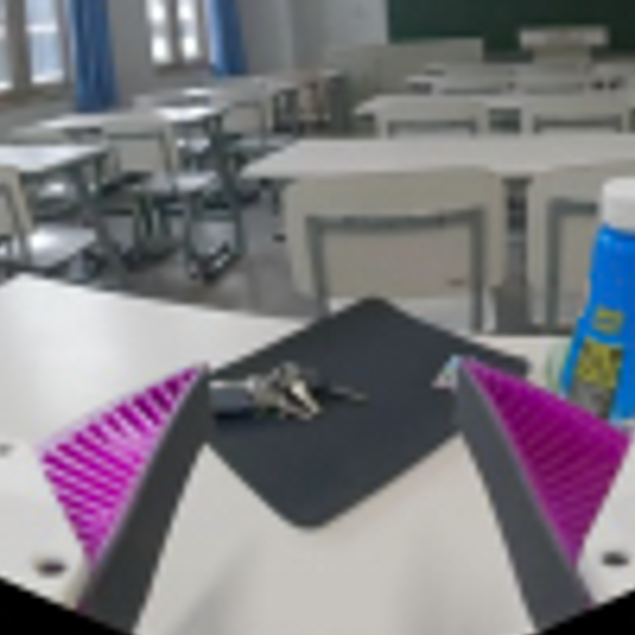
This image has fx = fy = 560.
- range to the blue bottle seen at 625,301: 274 mm
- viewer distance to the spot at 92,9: 3283 mm
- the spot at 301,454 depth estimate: 426 mm
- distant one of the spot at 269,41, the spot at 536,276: The spot at 269,41
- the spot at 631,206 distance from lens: 259 mm
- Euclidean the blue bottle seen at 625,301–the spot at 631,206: 53 mm
